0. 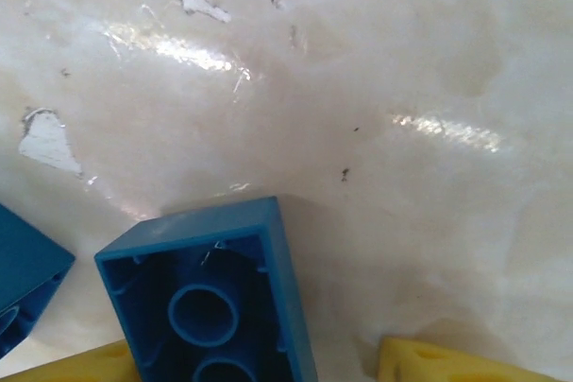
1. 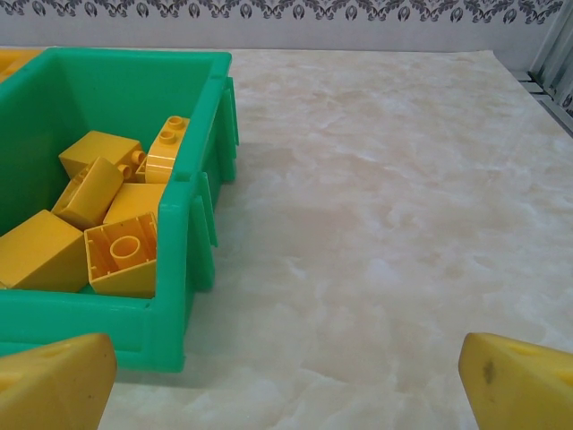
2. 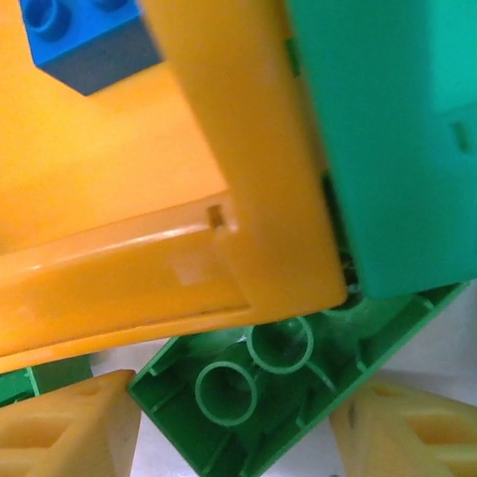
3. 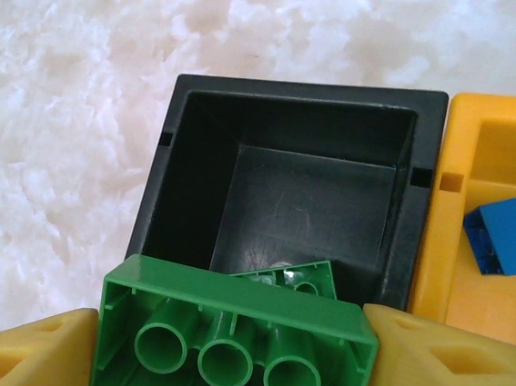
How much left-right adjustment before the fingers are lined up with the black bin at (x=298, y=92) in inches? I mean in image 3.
right: 1.3 in
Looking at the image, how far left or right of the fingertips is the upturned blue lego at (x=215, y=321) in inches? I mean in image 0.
left: 0.5 in
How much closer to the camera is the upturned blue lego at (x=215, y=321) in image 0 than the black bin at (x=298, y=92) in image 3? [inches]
3.5 in
